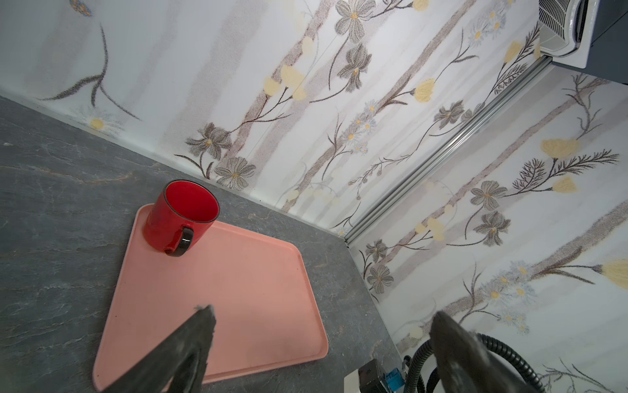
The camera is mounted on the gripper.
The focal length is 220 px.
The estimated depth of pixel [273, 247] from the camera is 57 cm.
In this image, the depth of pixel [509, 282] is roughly 63 cm.
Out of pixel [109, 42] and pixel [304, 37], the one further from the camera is pixel [304, 37].
